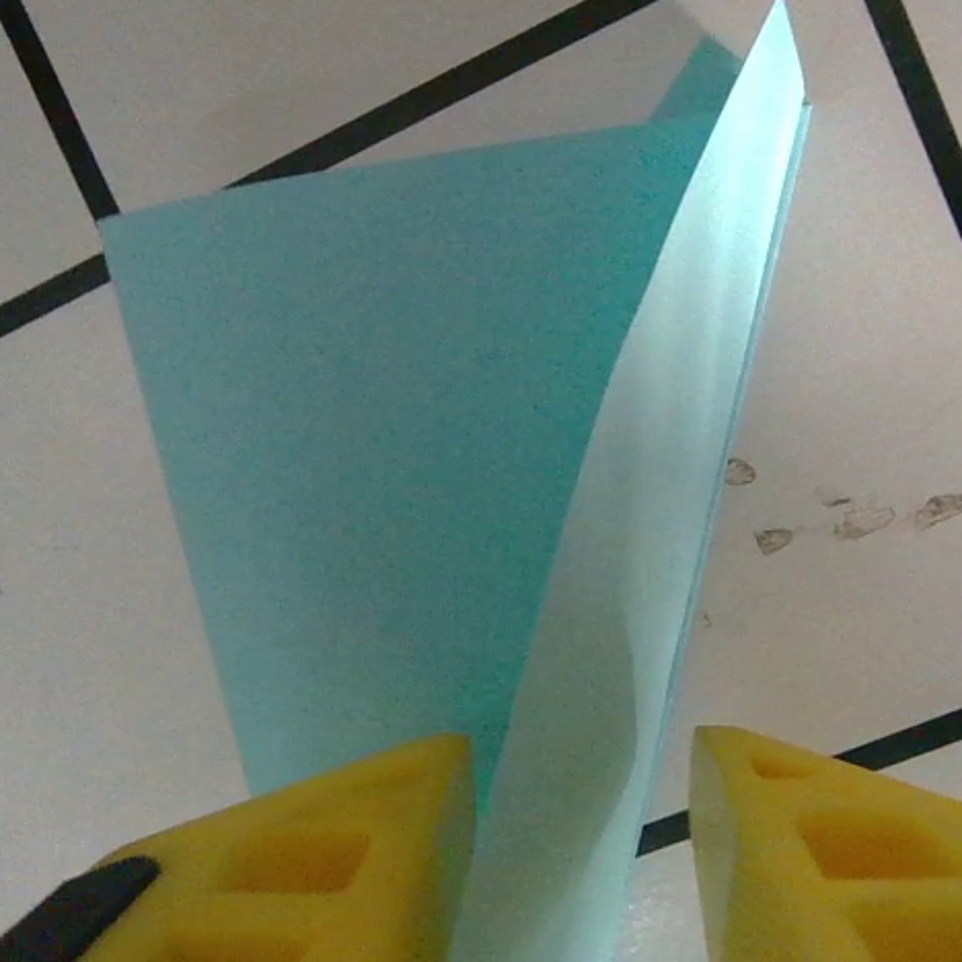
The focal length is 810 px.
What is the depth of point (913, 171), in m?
0.097
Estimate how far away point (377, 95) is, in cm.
10.2
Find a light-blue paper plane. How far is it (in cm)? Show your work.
Pixel: (442, 381)
Endpoints: (452, 155), (634, 845)
Span in pixels = sqrt((634 - 452)**2 + (845 - 155)**2) = 714 px
Physical span ~ 9.3 cm
Distance from the camera = focal length * physical span / span in pixels = 810 * 9.3 / 714 = 10.6 cm
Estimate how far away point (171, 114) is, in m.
0.105
